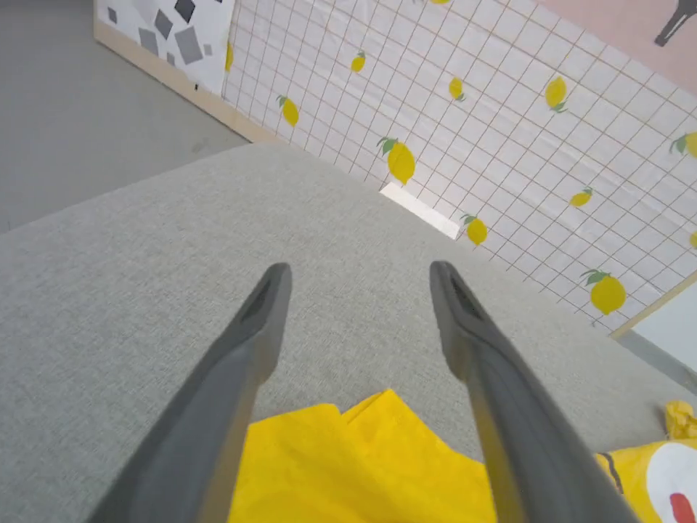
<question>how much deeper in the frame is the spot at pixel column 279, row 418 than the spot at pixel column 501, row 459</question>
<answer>About 11.9 cm</answer>
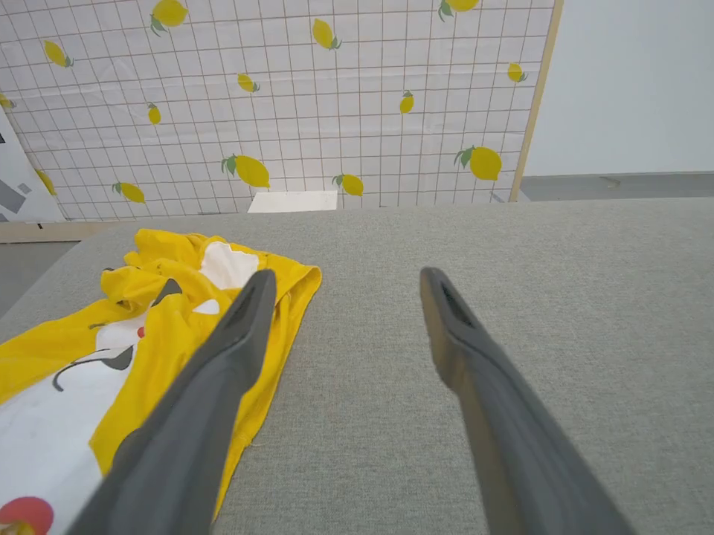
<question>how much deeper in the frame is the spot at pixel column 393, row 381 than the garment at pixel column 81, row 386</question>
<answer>About 7.3 cm</answer>
